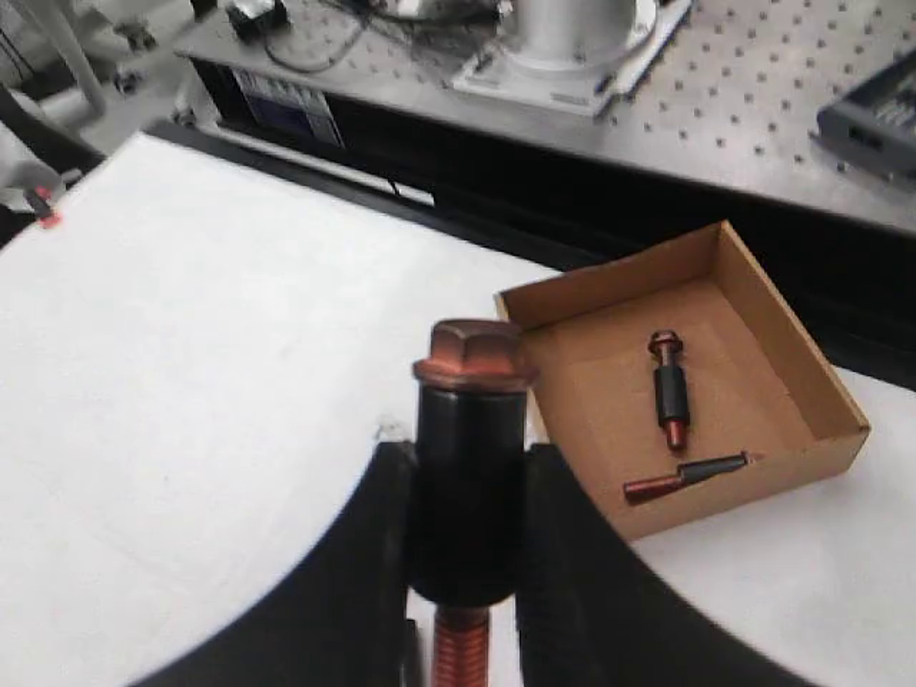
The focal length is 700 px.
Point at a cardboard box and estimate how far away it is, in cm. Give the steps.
Location: (767, 394)
Edge pixels: (646, 251), (729, 509)
Size in the image = √((729 - 646)² + (509 - 251)²) = 271 px
Real size ≈ 16.0 cm
Depth = focal length × real size / size in the image = 700 × 16.0 / 271 = 41.3 cm
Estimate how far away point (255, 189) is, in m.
0.630
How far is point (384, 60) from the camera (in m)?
0.606
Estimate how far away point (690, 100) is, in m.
0.502
